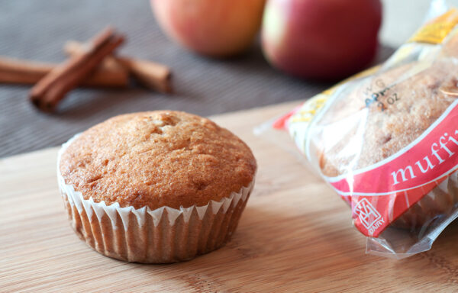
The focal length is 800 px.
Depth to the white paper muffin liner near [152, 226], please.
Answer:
~27.6 cm
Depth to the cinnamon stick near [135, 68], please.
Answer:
~45.7 cm
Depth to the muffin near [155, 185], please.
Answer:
~27.1 cm
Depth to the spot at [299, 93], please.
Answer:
~45.0 cm
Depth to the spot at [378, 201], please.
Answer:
~28.3 cm
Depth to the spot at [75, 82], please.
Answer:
~43.8 cm
